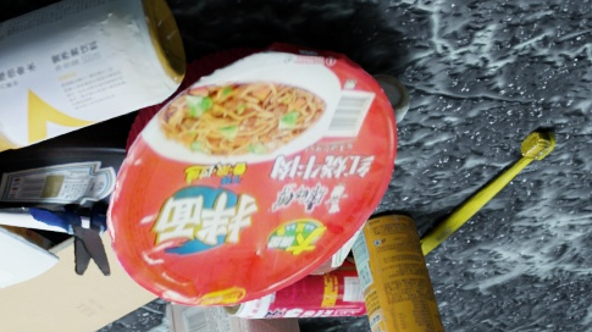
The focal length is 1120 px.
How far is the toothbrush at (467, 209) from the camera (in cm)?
92.2
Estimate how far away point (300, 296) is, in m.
0.944
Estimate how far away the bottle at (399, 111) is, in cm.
80.3
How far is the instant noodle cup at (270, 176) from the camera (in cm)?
70.0
